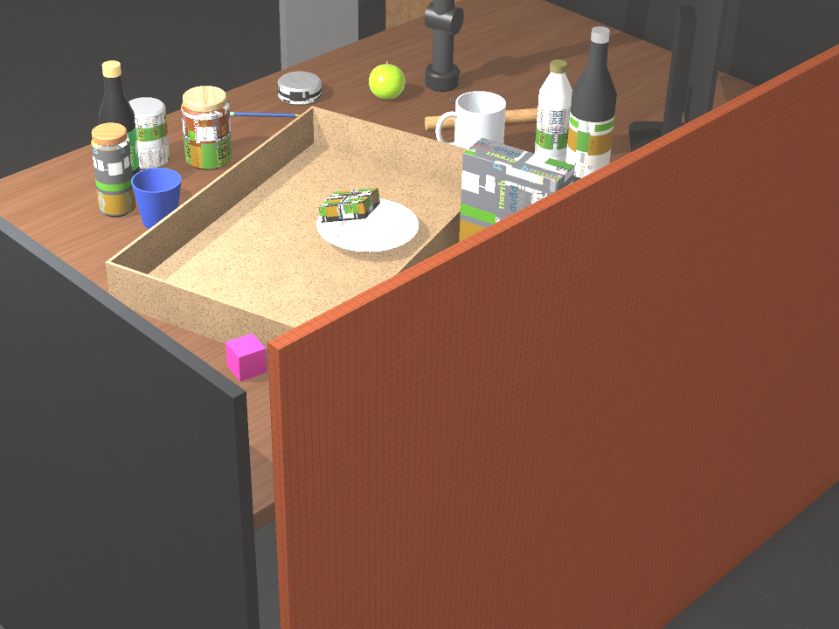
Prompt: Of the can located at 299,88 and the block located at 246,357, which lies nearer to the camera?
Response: block

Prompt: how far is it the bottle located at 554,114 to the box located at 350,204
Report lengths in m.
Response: 0.45

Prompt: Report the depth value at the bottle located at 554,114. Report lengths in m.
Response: 2.64

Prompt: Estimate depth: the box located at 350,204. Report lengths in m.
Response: 2.42

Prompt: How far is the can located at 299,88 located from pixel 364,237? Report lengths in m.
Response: 0.50

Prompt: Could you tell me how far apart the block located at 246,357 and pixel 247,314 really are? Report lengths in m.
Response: 0.07

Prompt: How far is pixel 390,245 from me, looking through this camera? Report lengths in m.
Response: 2.44

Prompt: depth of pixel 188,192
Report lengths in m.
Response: 2.59

